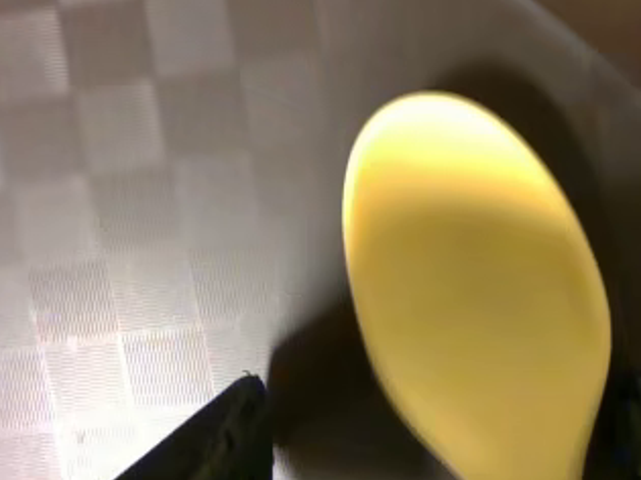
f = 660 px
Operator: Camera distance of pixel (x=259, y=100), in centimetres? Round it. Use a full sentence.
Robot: Pixel (x=259, y=100) lies at roughly 10 cm from the camera.
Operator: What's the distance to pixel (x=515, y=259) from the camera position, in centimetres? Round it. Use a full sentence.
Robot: The z-distance from the camera to pixel (x=515, y=259) is 9 cm.
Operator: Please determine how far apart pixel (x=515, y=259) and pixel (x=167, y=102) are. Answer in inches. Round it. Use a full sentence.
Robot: The direct distance between pixel (x=515, y=259) and pixel (x=167, y=102) works out to 2 in.
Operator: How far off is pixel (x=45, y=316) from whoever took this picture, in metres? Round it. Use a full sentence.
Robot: From the lens, pixel (x=45, y=316) is about 0.11 m away.
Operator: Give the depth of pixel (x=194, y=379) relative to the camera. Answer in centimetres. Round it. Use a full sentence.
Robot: From the viewpoint of this photo, pixel (x=194, y=379) is 11 cm away.
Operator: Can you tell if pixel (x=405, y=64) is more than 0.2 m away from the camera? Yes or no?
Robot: No.
